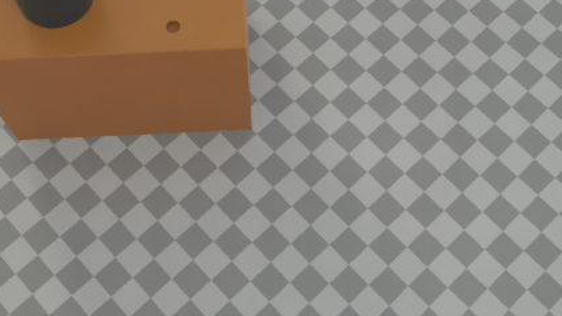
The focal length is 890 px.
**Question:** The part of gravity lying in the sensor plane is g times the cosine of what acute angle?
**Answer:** 71°

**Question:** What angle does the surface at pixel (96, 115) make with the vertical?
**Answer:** 0°

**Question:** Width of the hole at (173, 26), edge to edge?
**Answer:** 0.5cm

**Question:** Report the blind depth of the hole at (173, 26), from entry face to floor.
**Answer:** 0.3cm

